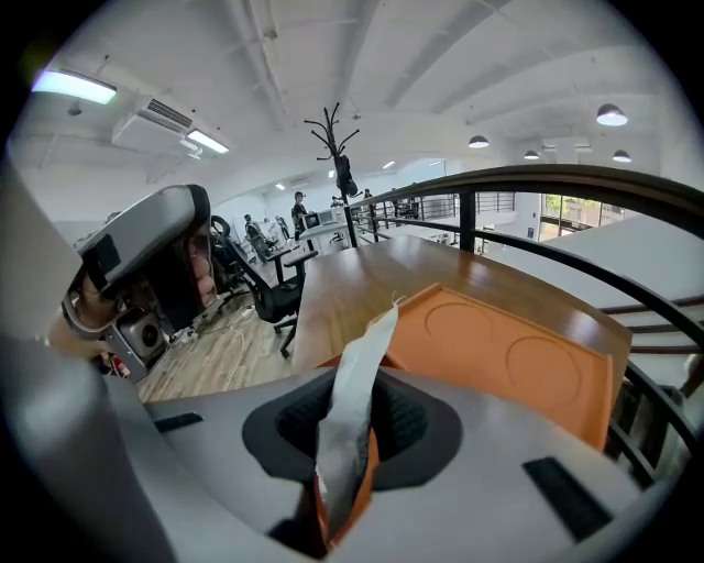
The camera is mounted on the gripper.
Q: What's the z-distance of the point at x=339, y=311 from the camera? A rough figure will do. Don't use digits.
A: forty-one centimetres
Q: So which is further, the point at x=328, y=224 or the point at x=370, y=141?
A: the point at x=370, y=141
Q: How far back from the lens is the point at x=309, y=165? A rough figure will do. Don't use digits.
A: four hundred twenty-seven centimetres
